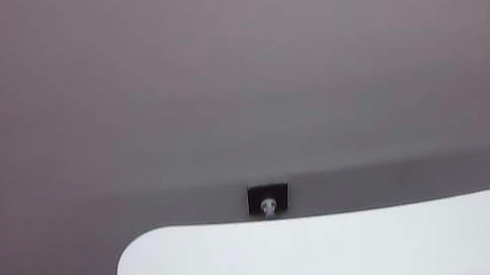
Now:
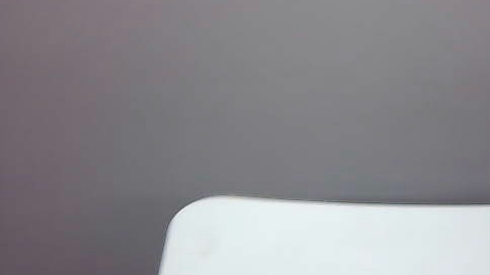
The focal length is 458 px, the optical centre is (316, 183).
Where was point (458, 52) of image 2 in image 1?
[386, 33]
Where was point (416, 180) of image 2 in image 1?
[358, 153]
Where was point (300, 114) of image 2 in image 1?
[237, 106]
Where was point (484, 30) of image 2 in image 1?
[410, 11]
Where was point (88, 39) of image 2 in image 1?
[1, 55]
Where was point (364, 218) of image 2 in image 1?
[304, 234]
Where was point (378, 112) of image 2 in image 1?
[314, 96]
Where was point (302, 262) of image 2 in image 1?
out of view
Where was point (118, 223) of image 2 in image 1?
[68, 225]
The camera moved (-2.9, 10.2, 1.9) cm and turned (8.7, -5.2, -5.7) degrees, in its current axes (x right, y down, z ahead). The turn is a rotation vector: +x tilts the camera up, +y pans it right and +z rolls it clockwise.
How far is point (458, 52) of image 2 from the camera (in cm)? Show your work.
Match in image 1: (386, 33)
Lens distortion: small
Without the rotation = (386, 33) rotated by (-8.7, 5.2, 5.7) degrees = (437, 114)
Disparity in y = 114 - 52 = 62 px
Pixels from centre = 114 - 183 = -69 px
Depth = (focal length × move down - pixels from centre × move ahead) / disparity = (458 × 10.2 - (-69) × 1.9) / 62 = (4671.6 - (-131.1)) / 62 = 4802.7 / 62 = 77.5 cm
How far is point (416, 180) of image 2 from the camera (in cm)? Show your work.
Match in image 1: (358, 153)
Lens distortion: small
Without the rotation = (358, 153) rotated by (-8.7, 5.2, 5.7) degrees = (400, 229)
Disparity in y = 229 - 180 = 49 px
Pixels from centre = 229 - 183 = 46 px
Depth = (focal length × move down - pixels from centre × move ahead) / disparity = (458 × 10.2 - 46 × 1.9) / 49 = (4671.6 - 87.4) / 49 = 4584.2 / 49 = 93.6 cm
